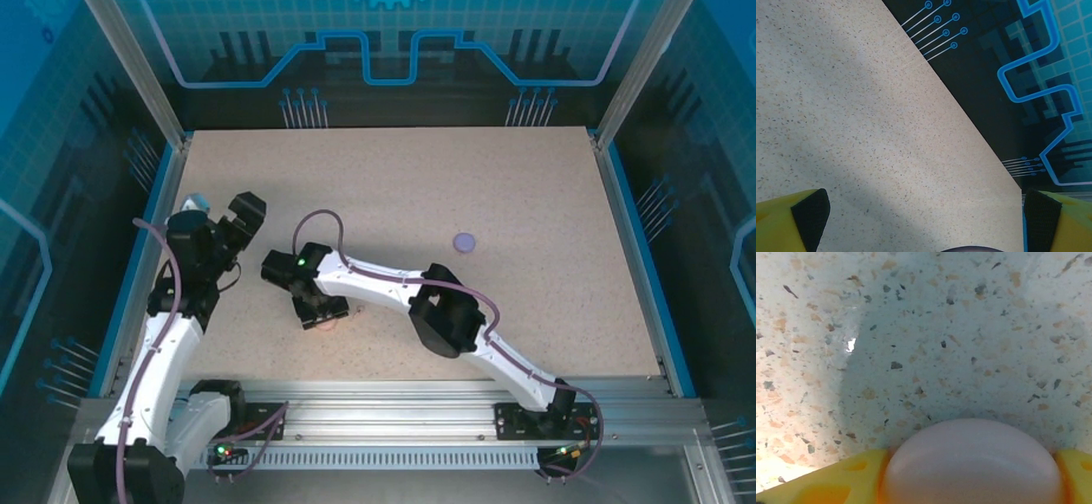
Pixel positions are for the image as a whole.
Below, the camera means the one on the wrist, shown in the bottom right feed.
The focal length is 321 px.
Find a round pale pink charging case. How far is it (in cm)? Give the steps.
Position in the image: (974, 497)
Opposite edges: (884, 480), (1061, 480)
Apparent size = 1061 - 884 = 177 px
Real size ~ 4.3 cm
Depth = focal length * real size / apparent size = 321 * 4.3 / 177 = 7.8 cm
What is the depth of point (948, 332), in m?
0.08
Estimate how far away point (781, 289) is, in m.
0.07
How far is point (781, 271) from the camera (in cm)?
7.3
